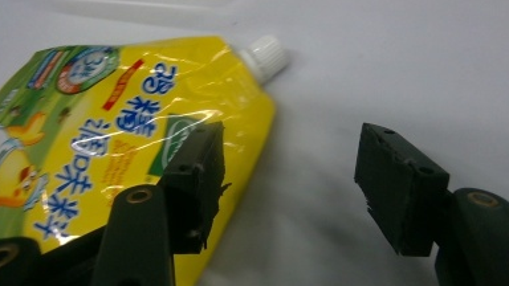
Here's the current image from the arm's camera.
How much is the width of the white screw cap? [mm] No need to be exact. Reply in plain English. Width-wise, the white screw cap comes in at 23 mm.
